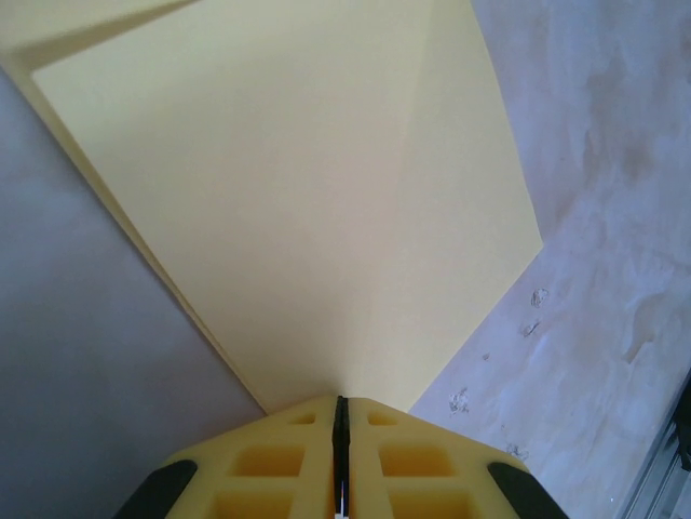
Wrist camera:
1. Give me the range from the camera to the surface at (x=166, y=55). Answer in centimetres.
6.7 centimetres
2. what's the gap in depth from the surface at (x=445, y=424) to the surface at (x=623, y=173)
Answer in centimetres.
4.8 centimetres
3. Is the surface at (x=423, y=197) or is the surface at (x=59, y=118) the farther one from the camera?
The surface at (x=423, y=197)
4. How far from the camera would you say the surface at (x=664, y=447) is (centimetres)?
23.9 centimetres
